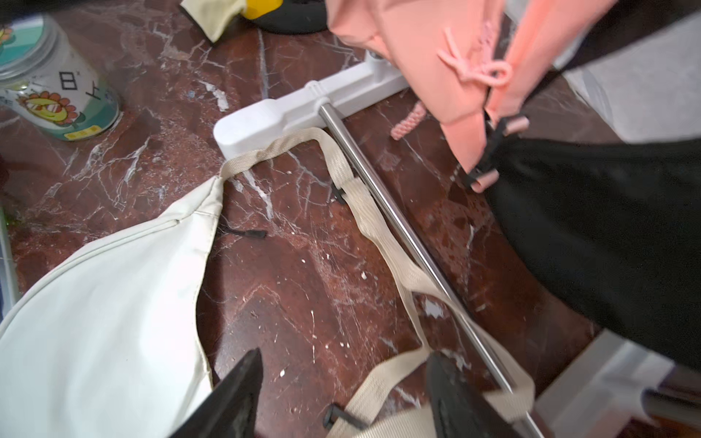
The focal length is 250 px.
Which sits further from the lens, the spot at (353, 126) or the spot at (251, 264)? The spot at (353, 126).
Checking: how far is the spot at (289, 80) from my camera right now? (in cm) 32.3 cm.
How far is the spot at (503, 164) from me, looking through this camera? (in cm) 23.6 cm.
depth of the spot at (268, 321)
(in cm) 23.7 cm.
